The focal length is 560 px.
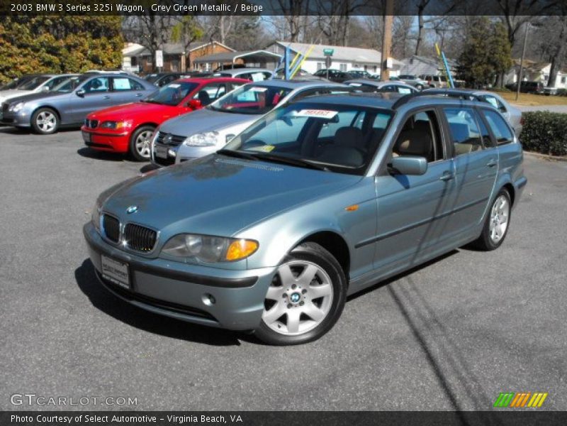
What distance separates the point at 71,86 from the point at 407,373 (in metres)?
14.1

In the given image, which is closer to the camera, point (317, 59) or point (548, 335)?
point (548, 335)

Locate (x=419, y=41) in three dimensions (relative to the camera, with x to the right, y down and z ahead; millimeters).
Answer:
(15957, -20123, 65688)

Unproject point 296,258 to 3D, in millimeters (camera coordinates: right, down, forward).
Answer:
(83, 286, 3553)

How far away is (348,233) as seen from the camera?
3857 millimetres

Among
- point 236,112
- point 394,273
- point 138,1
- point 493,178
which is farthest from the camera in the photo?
point 138,1

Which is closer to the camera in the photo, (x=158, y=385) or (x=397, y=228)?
(x=158, y=385)

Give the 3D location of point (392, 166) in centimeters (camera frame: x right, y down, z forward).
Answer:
(82, -35, 422)

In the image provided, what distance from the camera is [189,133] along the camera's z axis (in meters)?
8.45

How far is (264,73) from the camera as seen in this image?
61.5ft

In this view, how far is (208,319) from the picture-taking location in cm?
343

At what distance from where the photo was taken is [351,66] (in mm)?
67062

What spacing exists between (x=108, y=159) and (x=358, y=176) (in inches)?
309

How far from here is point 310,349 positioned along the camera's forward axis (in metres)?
3.67

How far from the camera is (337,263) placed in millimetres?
3797

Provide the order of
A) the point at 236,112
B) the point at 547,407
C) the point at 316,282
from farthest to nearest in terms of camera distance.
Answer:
the point at 236,112
the point at 316,282
the point at 547,407

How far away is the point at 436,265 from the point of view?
5414 millimetres

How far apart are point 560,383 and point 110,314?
300 centimetres

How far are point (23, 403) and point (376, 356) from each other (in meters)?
2.09

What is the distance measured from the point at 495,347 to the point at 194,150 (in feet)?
18.0

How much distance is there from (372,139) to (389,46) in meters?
14.2

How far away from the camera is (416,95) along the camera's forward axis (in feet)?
16.4

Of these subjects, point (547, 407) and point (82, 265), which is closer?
point (547, 407)
